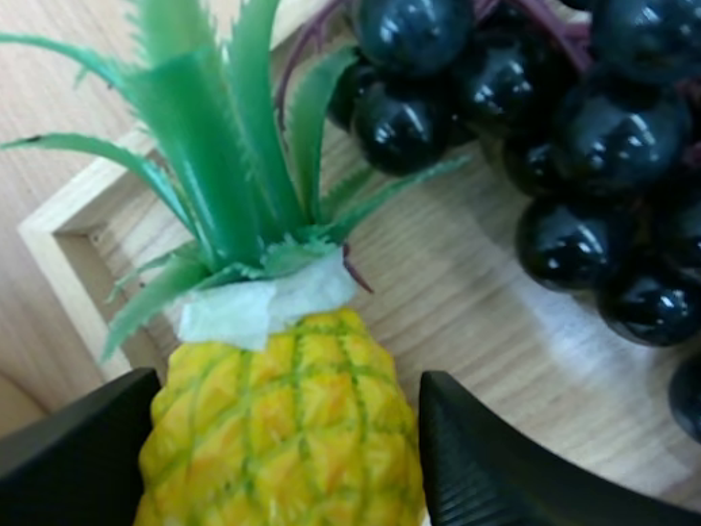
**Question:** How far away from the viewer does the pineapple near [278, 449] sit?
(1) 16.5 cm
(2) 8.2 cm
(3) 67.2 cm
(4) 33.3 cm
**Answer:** 2

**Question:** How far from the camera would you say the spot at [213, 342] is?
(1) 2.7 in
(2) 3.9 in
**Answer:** 2

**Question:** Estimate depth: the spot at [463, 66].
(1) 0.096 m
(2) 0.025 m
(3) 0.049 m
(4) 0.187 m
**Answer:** 1

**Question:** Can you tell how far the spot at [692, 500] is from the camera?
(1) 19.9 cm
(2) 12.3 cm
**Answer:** 2

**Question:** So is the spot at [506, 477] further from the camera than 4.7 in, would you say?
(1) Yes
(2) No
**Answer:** 2

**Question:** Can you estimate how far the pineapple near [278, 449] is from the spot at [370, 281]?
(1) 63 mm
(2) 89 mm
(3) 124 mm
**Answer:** 1

